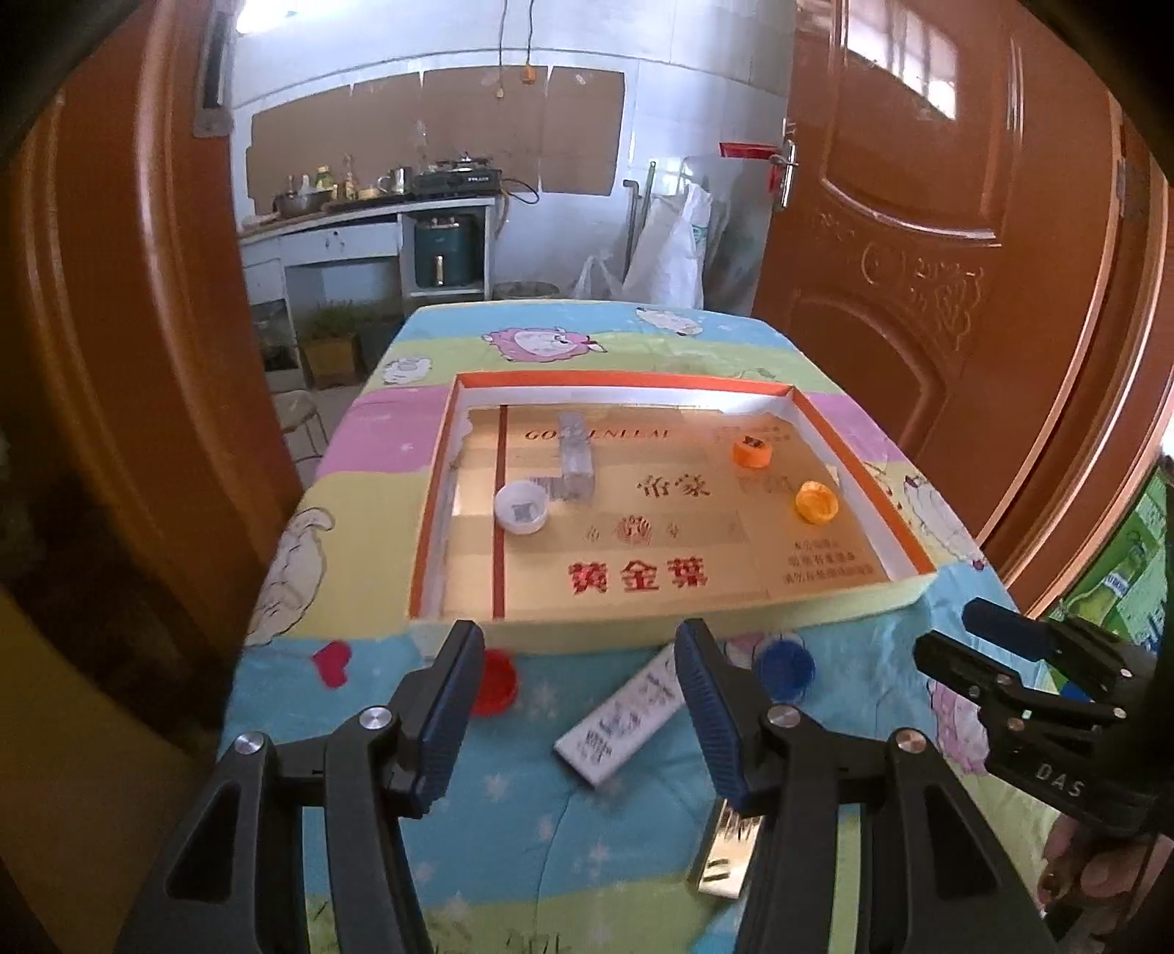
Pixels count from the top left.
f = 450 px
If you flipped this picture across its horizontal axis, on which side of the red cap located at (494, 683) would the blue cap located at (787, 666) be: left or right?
right

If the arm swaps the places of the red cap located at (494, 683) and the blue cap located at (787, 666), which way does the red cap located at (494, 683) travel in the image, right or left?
right

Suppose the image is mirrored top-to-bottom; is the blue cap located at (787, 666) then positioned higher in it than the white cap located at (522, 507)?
yes

